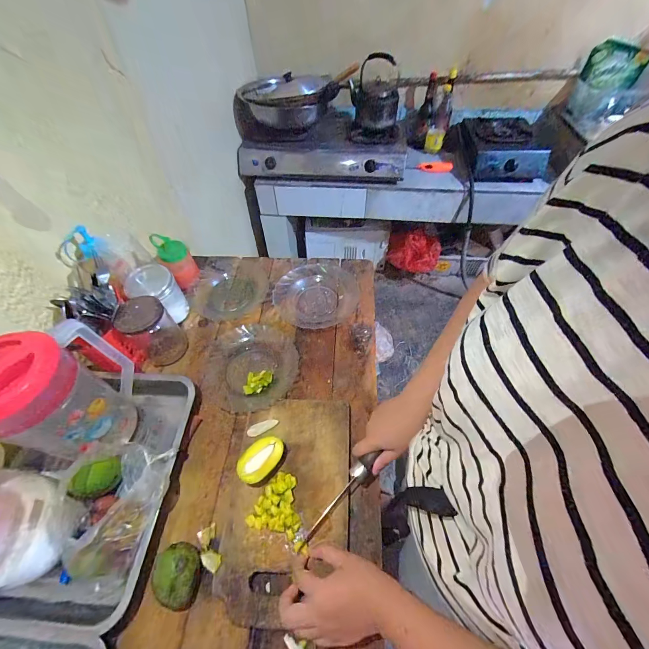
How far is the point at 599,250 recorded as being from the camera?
18.6 cm

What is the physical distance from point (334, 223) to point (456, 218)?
0.58 m

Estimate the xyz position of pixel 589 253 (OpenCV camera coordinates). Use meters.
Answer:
(0.162, -0.044, 0.190)

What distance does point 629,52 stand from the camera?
1.19 m

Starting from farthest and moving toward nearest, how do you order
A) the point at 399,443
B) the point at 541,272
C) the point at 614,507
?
1. the point at 399,443
2. the point at 541,272
3. the point at 614,507

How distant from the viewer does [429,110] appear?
1409mm

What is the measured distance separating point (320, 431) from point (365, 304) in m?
0.31

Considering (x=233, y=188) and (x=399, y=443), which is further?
(x=233, y=188)

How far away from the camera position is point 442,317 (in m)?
1.60

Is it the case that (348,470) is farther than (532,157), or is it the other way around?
(532,157)

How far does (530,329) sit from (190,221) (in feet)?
4.92

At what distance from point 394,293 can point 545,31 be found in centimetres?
121.4

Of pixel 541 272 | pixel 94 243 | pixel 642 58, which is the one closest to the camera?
pixel 541 272

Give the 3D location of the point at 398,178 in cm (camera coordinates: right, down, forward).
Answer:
(30.8, -60.8, 129.4)

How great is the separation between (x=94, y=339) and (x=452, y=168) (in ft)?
4.86

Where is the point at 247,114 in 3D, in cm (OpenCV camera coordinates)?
(-28.2, -76.6, 113.1)

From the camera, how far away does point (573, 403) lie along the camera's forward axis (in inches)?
7.00

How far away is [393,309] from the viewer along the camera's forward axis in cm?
165.5

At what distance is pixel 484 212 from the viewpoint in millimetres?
1306

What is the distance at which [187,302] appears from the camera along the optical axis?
0.69 meters

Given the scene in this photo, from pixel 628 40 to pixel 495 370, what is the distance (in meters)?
1.80

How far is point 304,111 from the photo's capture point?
1184mm

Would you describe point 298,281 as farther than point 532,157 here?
No
